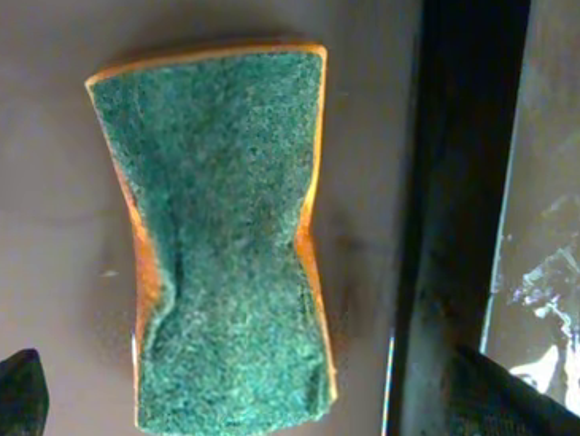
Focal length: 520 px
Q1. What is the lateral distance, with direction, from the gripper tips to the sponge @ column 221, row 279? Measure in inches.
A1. left 0.2

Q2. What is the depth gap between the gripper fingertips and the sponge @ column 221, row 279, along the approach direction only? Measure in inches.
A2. 1.1

